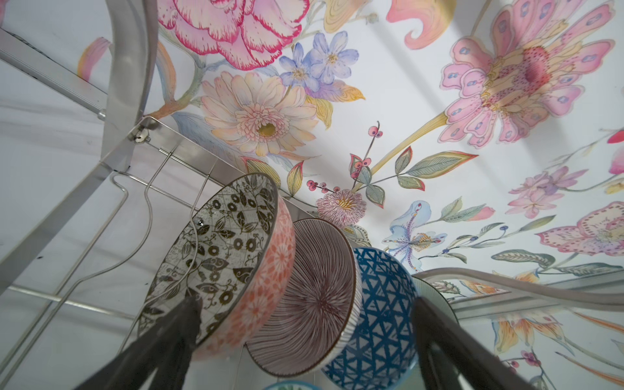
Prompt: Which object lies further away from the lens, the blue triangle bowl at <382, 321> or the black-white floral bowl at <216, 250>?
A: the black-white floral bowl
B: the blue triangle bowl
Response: B: the blue triangle bowl

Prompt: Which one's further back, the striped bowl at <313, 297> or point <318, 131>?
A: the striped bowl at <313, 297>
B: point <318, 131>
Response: B: point <318, 131>

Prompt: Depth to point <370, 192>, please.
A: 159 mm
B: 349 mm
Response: B: 349 mm

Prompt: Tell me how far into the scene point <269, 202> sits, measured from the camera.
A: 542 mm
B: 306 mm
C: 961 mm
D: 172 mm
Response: D: 172 mm

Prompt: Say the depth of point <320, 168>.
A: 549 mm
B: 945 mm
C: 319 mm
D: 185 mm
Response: C: 319 mm

